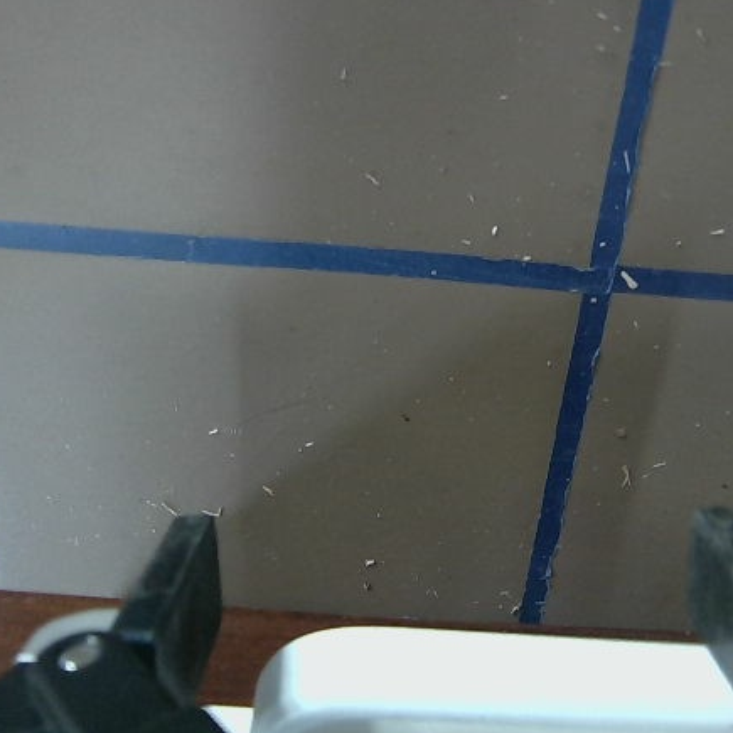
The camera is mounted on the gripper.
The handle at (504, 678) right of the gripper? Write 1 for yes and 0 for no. 1
